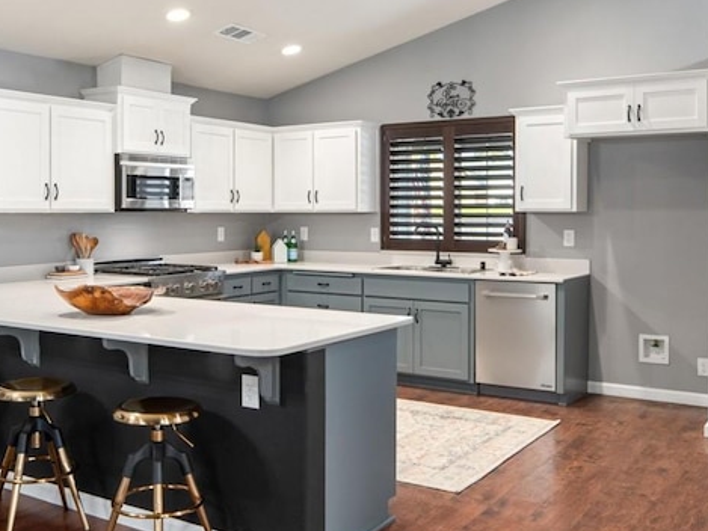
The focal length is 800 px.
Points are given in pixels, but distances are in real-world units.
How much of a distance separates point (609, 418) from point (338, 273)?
224cm

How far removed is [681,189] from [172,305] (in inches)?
141

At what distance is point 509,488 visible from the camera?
386cm

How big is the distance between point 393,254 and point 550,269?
1350 mm

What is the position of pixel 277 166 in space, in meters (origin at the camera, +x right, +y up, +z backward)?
(-0.67, 0.87, -6.94)

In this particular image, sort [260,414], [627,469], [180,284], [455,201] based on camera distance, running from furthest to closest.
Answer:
[455,201] → [180,284] → [627,469] → [260,414]

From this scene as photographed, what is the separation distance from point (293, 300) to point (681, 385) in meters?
2.92

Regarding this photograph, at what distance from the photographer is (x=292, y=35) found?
5840 millimetres

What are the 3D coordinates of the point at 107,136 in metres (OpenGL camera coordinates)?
(-1.65, 0.87, -5.26)

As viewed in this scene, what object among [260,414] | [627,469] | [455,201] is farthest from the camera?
[455,201]

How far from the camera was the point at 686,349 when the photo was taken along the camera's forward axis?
560 cm

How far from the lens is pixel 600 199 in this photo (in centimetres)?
579

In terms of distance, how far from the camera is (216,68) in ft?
20.3

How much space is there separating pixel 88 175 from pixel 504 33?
128 inches

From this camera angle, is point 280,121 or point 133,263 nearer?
point 133,263

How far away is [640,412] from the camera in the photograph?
17.6 feet

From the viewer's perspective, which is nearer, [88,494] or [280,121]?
[88,494]

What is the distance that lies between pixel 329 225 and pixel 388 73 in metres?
1.42

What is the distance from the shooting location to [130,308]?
11.0 feet

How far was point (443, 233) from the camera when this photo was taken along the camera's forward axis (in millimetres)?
6489

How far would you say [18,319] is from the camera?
10.7ft

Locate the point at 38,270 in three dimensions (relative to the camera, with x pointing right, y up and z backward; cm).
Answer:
(-210, -4, -520)

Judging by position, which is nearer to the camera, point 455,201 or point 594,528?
point 594,528
